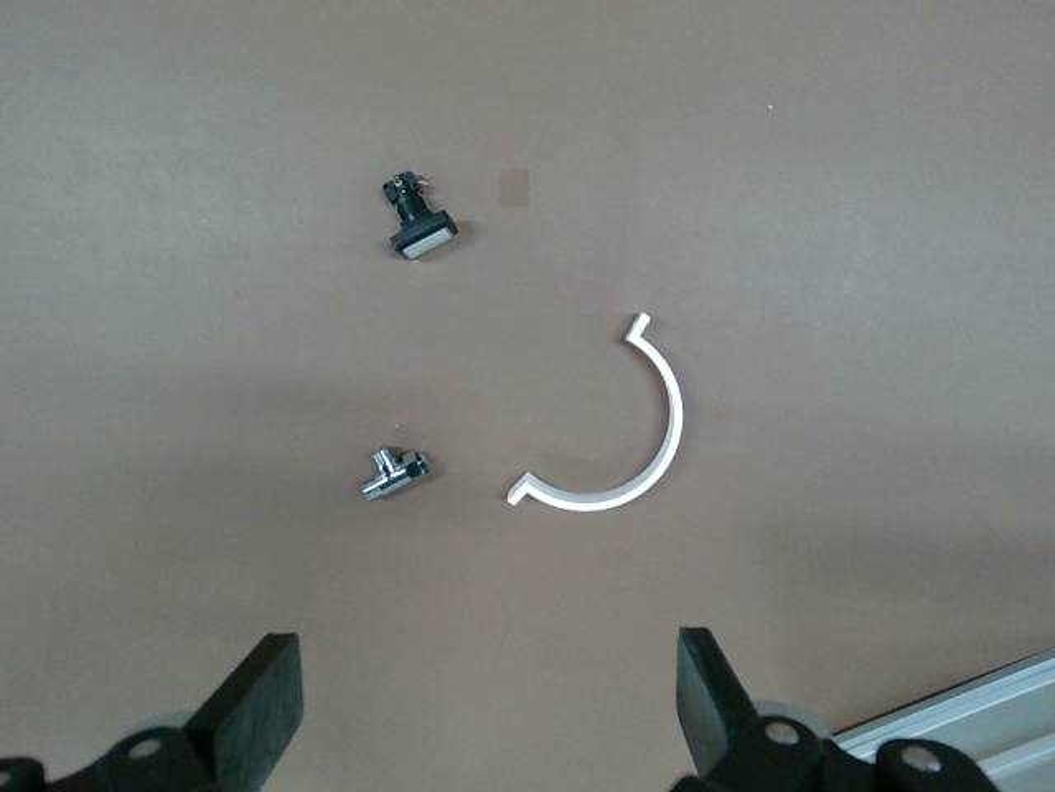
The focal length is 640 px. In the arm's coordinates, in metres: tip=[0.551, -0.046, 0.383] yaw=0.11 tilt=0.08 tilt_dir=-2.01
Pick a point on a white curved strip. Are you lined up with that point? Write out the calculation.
White curved strip: pixel (577, 502)
Going straight down, the gripper lands at: (539, 404)
Error right in the image ≈ 0.032 m
Error up in the image ≈ -0.082 m
Image right, in the arm's axes = (cos(yaw), sin(yaw)) = (cos(0.11), sin(0.11)) = (0.994, 0.110)
Image up, in the arm's axes = (-sin(yaw), cos(yaw)) = (-0.110, 0.994)
Move = error right × image right + error up × image up = 0.032 × (0.994, 0.110) + (-0.082) × (-0.110, 0.994) = (0.041, -0.078) m
New position = tip + move = (0.551, -0.046) + (0.041, -0.078) = (0.592, -0.124) m
Distance to move = √(0.041² + (-0.078)²) = 0.088 m
Lined up (within 0.02 m)? 0.088 ≥ 0.02, so no
